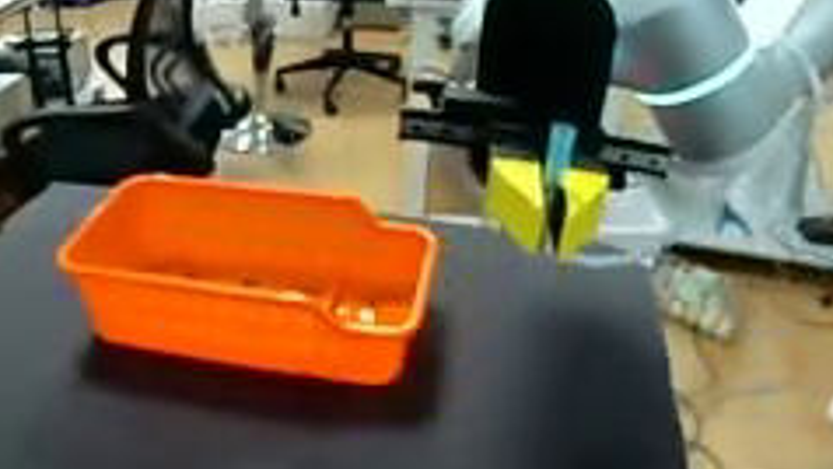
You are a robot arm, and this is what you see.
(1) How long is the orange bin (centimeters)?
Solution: 32.3
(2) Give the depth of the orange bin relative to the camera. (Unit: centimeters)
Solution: 55.2
